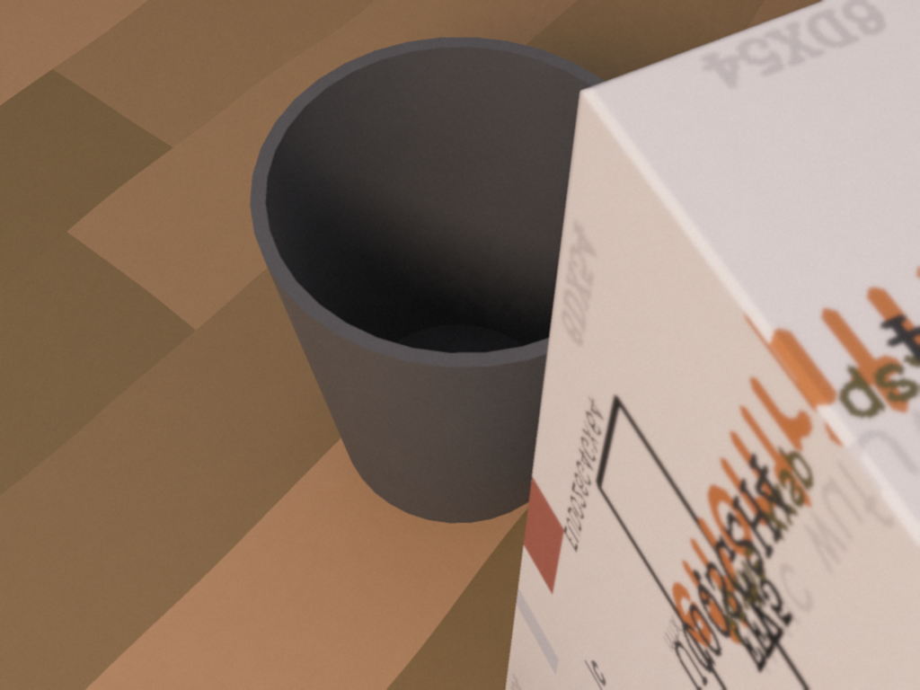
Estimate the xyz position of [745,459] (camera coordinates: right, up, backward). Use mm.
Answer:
(29, -11, -135)

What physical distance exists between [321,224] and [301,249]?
0.036 ft

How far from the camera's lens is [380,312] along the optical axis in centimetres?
33.4

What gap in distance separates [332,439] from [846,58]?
21.5cm

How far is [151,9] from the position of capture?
416 millimetres

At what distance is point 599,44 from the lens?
0.410m

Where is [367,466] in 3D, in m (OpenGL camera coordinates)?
(-0.021, -0.028, -0.310)

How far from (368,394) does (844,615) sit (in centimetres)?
14.7

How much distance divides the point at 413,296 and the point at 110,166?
4.15 inches

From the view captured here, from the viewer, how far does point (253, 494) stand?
12.84 inches

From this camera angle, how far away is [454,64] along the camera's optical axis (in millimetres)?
286

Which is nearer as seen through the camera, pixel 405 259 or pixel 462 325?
pixel 405 259

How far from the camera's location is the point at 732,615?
0.154 meters

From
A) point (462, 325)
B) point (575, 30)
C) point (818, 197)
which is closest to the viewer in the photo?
point (818, 197)

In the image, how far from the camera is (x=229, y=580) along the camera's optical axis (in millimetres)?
314

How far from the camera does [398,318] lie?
34.0 cm

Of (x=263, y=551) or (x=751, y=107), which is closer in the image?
(x=751, y=107)

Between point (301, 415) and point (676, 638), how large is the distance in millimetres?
178

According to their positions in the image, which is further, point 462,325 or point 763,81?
point 462,325

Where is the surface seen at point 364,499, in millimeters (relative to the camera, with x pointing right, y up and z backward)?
(-23, -37, -326)

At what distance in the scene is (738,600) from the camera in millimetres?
151

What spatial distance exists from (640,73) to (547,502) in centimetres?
8.7

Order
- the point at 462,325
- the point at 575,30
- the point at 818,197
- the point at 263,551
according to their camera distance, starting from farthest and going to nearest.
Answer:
the point at 575,30, the point at 462,325, the point at 263,551, the point at 818,197
